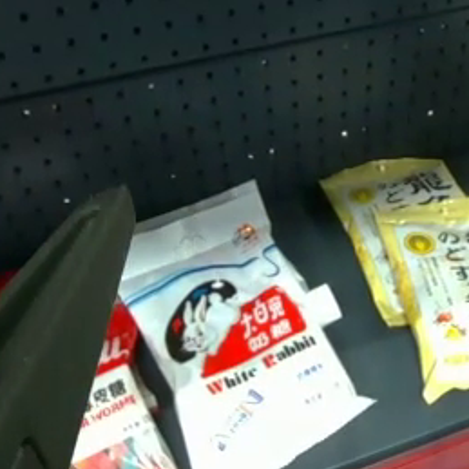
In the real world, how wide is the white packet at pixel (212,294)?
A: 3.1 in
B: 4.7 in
B
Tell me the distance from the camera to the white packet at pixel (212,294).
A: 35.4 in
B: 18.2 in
B
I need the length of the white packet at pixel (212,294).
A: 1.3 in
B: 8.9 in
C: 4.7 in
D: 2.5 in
B
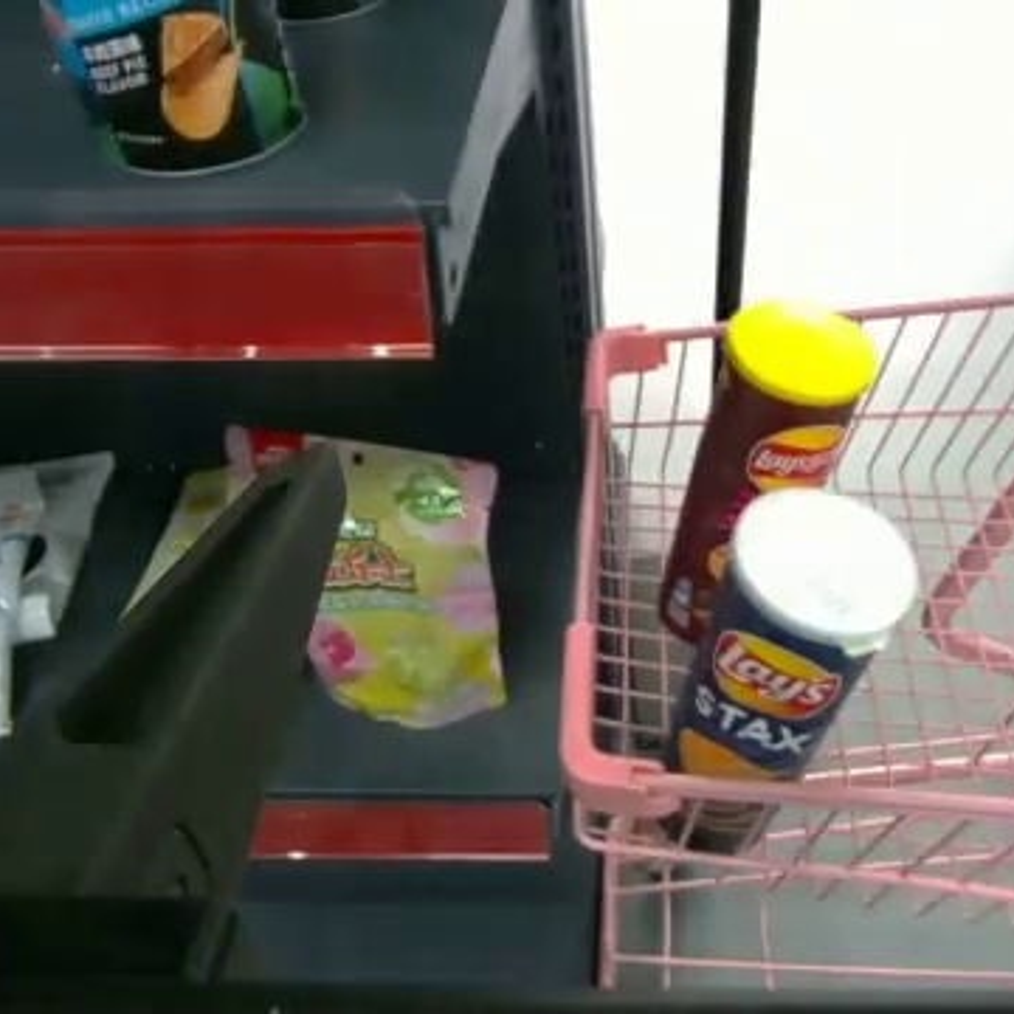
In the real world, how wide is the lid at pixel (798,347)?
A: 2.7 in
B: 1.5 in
A
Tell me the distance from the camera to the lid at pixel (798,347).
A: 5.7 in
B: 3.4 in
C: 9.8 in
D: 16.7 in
D
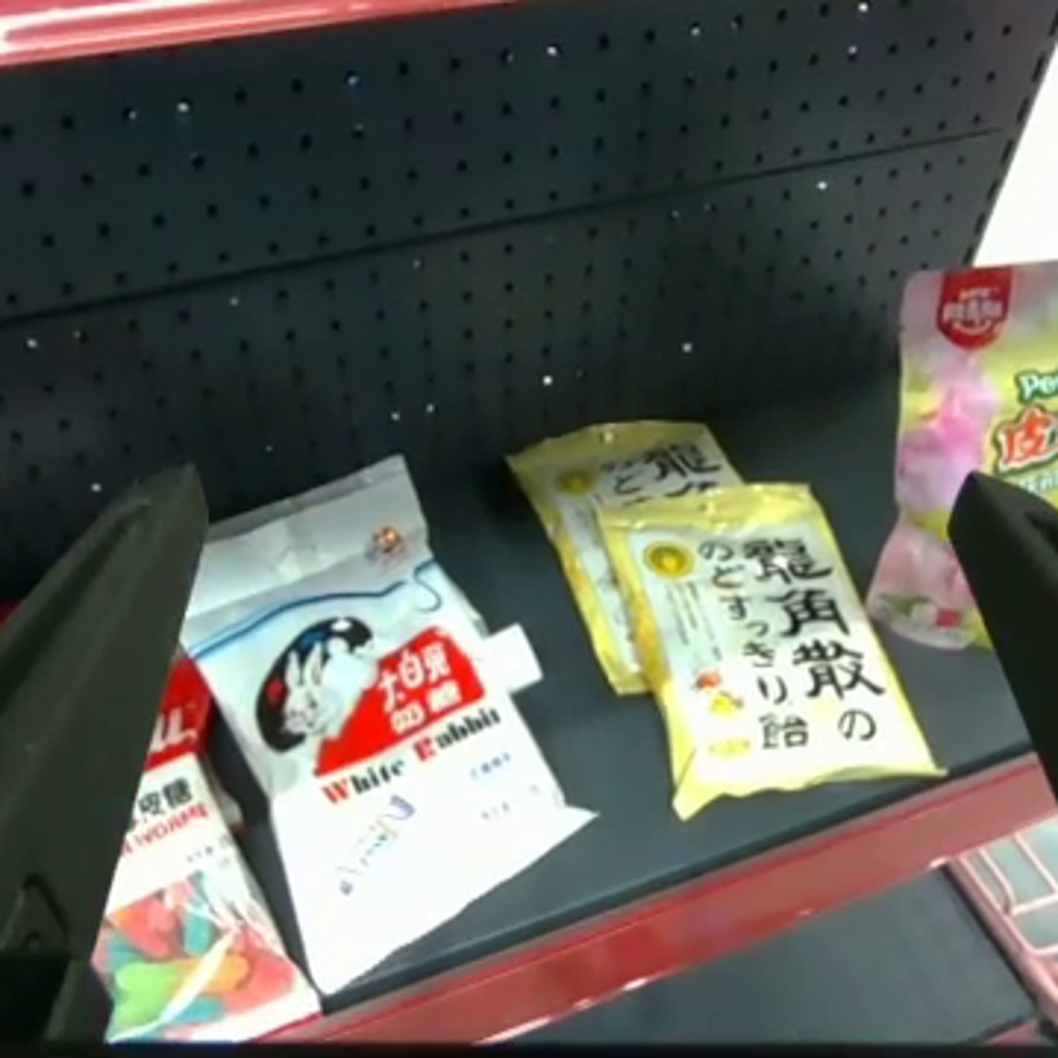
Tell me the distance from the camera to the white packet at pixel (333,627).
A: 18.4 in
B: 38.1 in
A
